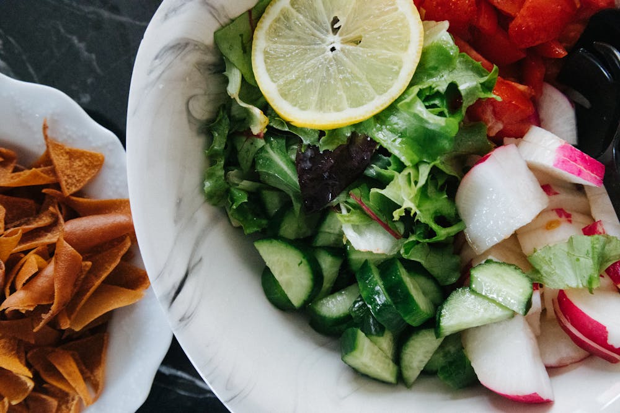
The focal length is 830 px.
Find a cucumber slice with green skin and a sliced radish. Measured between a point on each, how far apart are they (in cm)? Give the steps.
Cucumber slice with green skin: pixel (468, 312), depth ≈ 27.7 cm
Sliced radish: pixel (498, 198), depth ≈ 27.9 cm
Gap across the image ≈ 4.0 cm
Depth gap = 27.9 − 27.7 = 0.2 cm
Total distance = √(gap across the image² + depth gap²) = √(4.0² + 0.2²) = 4.0 cm
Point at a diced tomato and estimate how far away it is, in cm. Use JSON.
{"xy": [505, 111], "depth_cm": 29.0}
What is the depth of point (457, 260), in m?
0.293
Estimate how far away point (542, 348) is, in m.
0.290
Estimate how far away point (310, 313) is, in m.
0.303
